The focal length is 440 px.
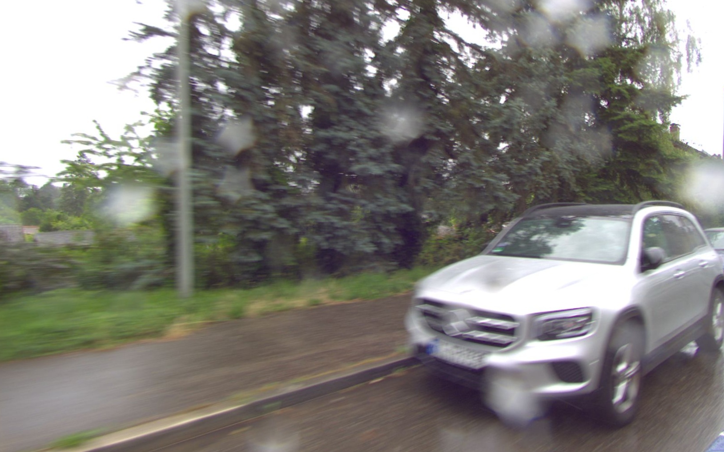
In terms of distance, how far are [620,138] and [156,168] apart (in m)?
13.0

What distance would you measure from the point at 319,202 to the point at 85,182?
11103mm

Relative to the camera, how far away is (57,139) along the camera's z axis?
14828 millimetres

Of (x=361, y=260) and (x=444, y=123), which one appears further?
(x=444, y=123)

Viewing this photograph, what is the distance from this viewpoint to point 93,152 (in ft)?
49.9

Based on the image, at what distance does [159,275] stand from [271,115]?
3127mm

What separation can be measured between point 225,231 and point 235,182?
2002 millimetres

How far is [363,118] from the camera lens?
850 cm

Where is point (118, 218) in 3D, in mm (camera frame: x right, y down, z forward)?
(-6192, -195, 11534)

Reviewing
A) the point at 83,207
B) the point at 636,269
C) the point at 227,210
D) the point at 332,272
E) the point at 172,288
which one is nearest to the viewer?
the point at 636,269

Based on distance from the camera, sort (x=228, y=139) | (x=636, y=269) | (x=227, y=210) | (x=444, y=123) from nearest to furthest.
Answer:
1. (x=636, y=269)
2. (x=227, y=210)
3. (x=228, y=139)
4. (x=444, y=123)

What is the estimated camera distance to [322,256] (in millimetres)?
9629

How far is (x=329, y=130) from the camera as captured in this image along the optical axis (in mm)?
8207

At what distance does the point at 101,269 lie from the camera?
838 cm

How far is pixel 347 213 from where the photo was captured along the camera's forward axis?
27.8ft

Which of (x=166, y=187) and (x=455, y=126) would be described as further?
(x=455, y=126)

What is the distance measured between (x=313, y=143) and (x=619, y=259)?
227 inches

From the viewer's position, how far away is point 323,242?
7923mm

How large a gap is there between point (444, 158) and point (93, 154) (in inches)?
471

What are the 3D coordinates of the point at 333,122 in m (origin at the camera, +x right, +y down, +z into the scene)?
(-0.57, -2.00, 8.82)

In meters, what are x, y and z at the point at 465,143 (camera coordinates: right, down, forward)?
(2.29, -1.74, 9.57)

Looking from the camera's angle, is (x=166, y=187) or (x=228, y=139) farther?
(x=228, y=139)

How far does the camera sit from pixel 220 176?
7399 millimetres
